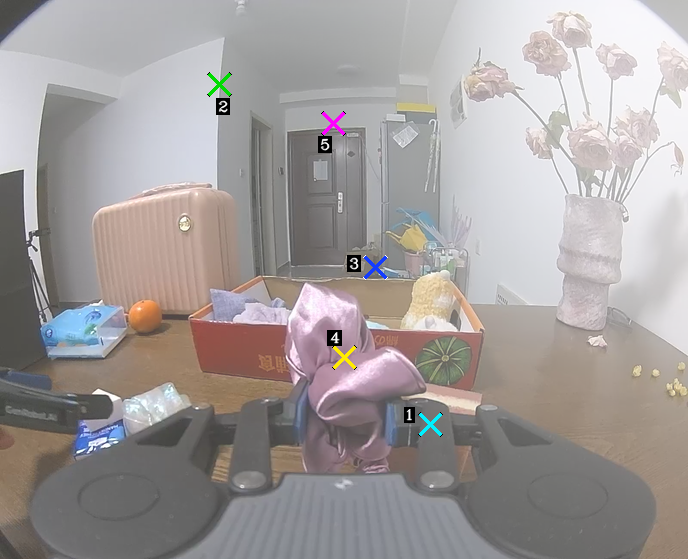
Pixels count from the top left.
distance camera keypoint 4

The distance from the camera to keypoint 4 is 0.13m.

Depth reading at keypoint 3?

Keypoint 3 has a depth from the camera of 4.37m.

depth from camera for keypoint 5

The depth of keypoint 5 is 4.25m.

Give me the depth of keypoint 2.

The depth of keypoint 2 is 2.20m.

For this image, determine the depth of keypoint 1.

Keypoint 1 appears at a camera distance of 0.08m.

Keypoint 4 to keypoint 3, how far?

The direct distance between keypoint 4 and keypoint 3 works out to 4.30m.

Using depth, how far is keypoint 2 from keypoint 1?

The straight-line distance between keypoint 2 and keypoint 1 is 3.20m.

